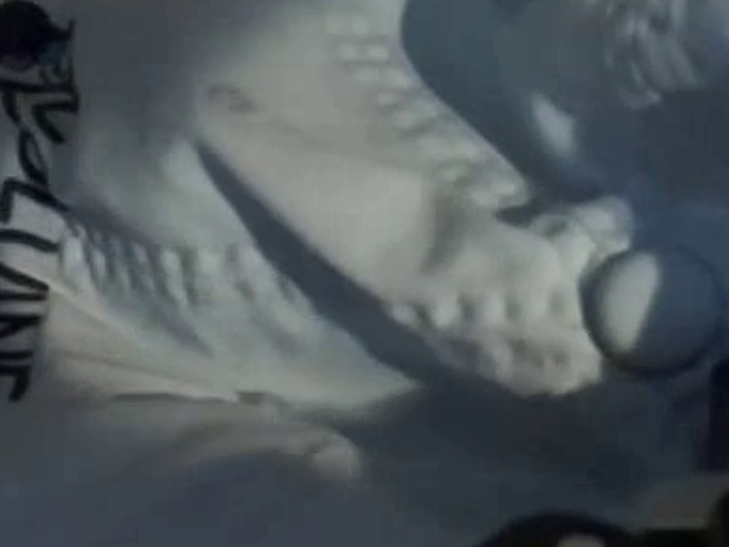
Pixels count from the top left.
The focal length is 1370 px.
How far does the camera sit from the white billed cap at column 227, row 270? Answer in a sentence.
The white billed cap at column 227, row 270 sits 6.6 in from the camera.
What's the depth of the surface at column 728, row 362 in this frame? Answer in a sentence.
Relative to the camera, the surface at column 728, row 362 sits at a depth of 6.3 in.
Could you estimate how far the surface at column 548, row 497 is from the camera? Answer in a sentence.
The surface at column 548, row 497 appears at a camera distance of 6.3 in.
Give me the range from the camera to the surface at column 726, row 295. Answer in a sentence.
The distance from the camera to the surface at column 726, row 295 is 6.2 in.
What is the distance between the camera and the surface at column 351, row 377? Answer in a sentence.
The surface at column 351, row 377 sits 6.6 in from the camera.
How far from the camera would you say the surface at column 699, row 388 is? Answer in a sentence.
The range from the camera to the surface at column 699, row 388 is 6.2 in.
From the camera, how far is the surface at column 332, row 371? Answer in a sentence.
The depth of the surface at column 332, row 371 is 6.6 in.
